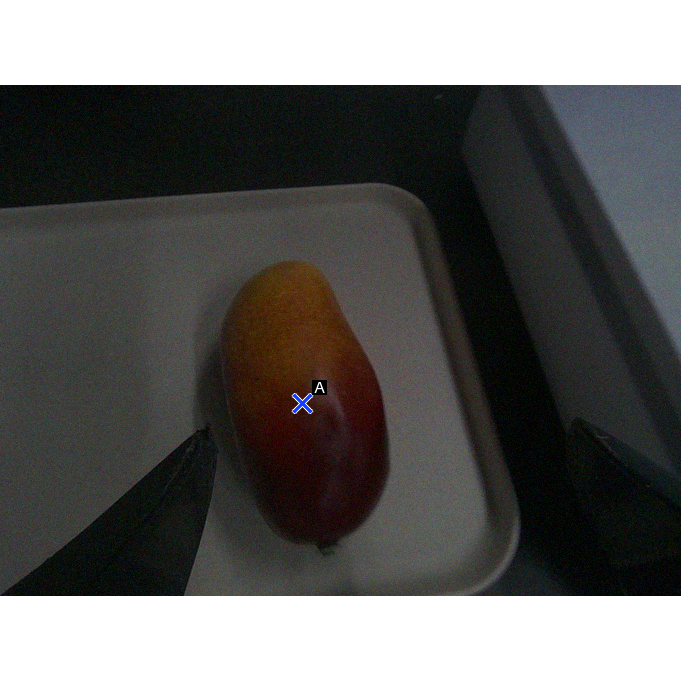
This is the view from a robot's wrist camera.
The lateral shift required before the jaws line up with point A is 2.5 centimetres to the left.
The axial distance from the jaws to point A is 4.7 centimetres.
